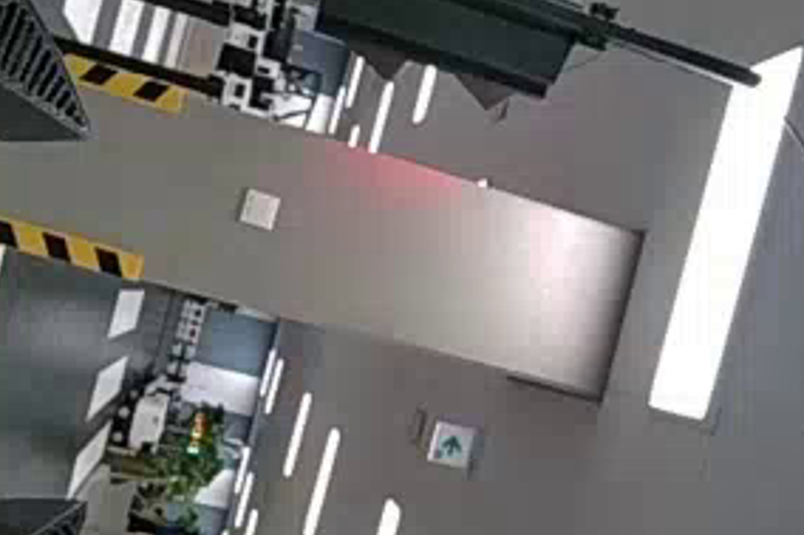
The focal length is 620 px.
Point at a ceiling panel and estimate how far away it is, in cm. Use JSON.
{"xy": [726, 250], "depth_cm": 198.1}
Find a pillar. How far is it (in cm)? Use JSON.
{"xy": [281, 230], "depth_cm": 220.9}
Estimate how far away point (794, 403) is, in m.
1.633
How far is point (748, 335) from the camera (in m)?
1.819
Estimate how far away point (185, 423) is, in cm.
666.0
